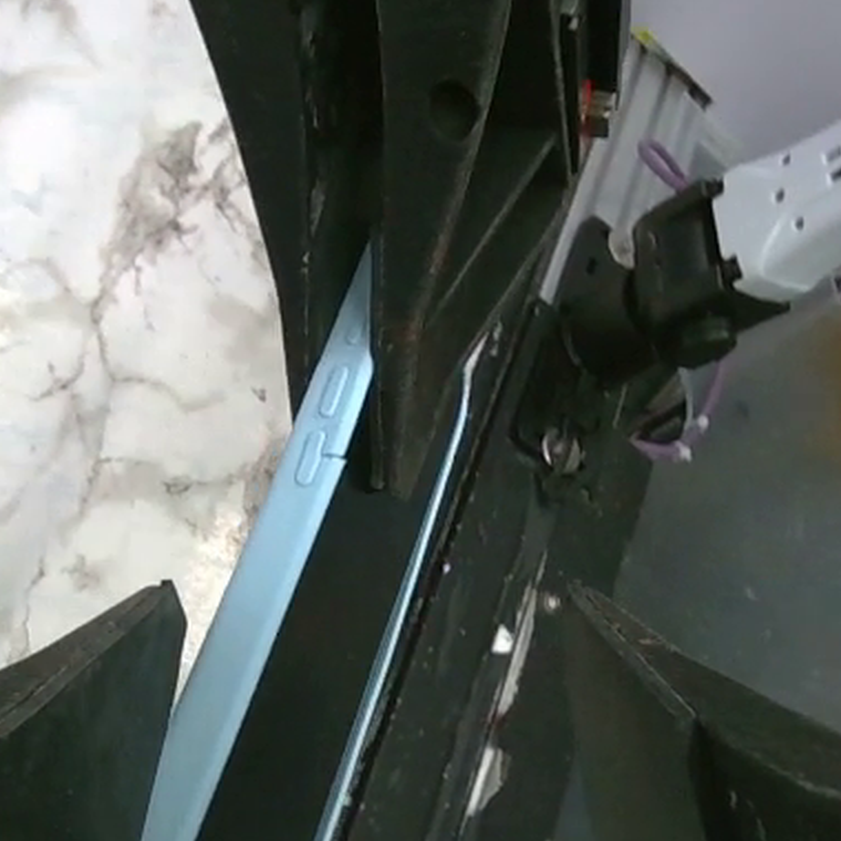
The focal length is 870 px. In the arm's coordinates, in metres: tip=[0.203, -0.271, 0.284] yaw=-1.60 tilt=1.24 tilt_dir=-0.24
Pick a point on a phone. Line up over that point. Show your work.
Phone: pixel (302, 780)
Going straight down, the gripper lands at: (333, 622)
Offset right in the picture ≈ 0.002 m
Offset up in the picture ≈ -0.028 m
Picture right, in the arm's axes = (cos(yaw), sin(yaw)) = (cos(-1.60), sin(-1.60)) = (-0.029, -1.000)
Picture up, in the arm's axes = (-sin(yaw), cos(yaw)) = (1.000, -0.029)
Move = offset right · picture right + offset up · picture up = 0.002 · (-0.029, -1.000) + (-0.028) · (1.000, -0.029) = (-0.028, -0.001) m
Target = tip + move = (0.203, -0.271) + (-0.028, -0.001) = (0.175, -0.272) m
Length of the move = √((-0.028)² + (-0.001)²) = 0.028 m
Lined up before moving (within 0.02 m)? 0.028 ≥ 0.02, so no
